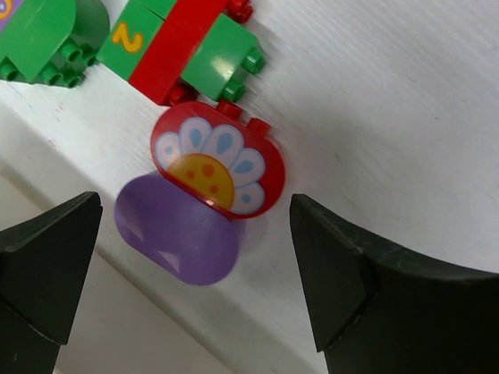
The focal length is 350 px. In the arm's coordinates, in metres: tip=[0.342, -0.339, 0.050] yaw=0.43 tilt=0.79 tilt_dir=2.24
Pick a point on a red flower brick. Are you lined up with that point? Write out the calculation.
Red flower brick: pixel (217, 161)
Going straight down, the gripper lands at: (198, 197)
Offset right in the image: about 0.008 m
Offset up in the image: about 0.016 m
Image right, in the arm's axes = (cos(yaw), sin(yaw)) = (cos(0.43), sin(0.43)) = (0.909, 0.417)
Image up, in the arm's axes = (-sin(yaw), cos(yaw)) = (-0.417, 0.909)
Move = offset right * image right + offset up * image up = 0.008 * (0.909, 0.417) + 0.016 * (-0.417, 0.909) = (0.001, 0.018) m
Target = tip + move = (0.342, -0.339) + (0.001, 0.018) = (0.343, -0.321) m
Distance to move = sqrt(0.001^2 + 0.018^2) = 0.018 m
Lined up (within 0.02 m)? 0.018 < 0.02, so yes
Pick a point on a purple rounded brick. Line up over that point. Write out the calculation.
Purple rounded brick: pixel (178, 227)
Going straight down, the gripper lands at: (198, 197)
Offset right in the image: about -0.009 m
Offset up in the image: about -0.016 m
Image right, in the arm's axes = (cos(yaw), sin(yaw)) = (cos(0.43), sin(0.43)) = (0.909, 0.417)
Image up, in the arm's axes = (-sin(yaw), cos(yaw)) = (-0.417, 0.909)
Move = offset right * image right + offset up * image up = -0.009 * (0.909, 0.417) + (-0.016) * (-0.417, 0.909) = (-0.002, -0.018) m
Target = tip + move = (0.342, -0.339) + (-0.002, -0.018) = (0.340, -0.357) m
Distance to move = sqrt((-0.002)^2 + (-0.018)^2) = 0.018 m
Lined up before moving (within 0.02 m)? 0.018 < 0.02, so yes
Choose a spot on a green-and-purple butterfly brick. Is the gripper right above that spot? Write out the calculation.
Green-and-purple butterfly brick: pixel (23, 18)
Going straight down, the gripper lands at: (198, 197)
Offset right in the image: about -0.086 m
Offset up in the image: about 0.083 m
Image right, in the arm's axes = (cos(yaw), sin(yaw)) = (cos(0.43), sin(0.43)) = (0.909, 0.417)
Image up, in the arm's axes = (-sin(yaw), cos(yaw)) = (-0.417, 0.909)
Move = offset right * image right + offset up * image up = -0.086 * (0.909, 0.417) + 0.083 * (-0.417, 0.909) = (-0.113, 0.040) m
Target = tip + move = (0.342, -0.339) + (-0.113, 0.040) = (0.229, -0.299) m
Distance to move = sqrt((-0.113)^2 + 0.040^2) = 0.120 m
Lined up (within 0.02 m)? 0.120 >= 0.02, so no
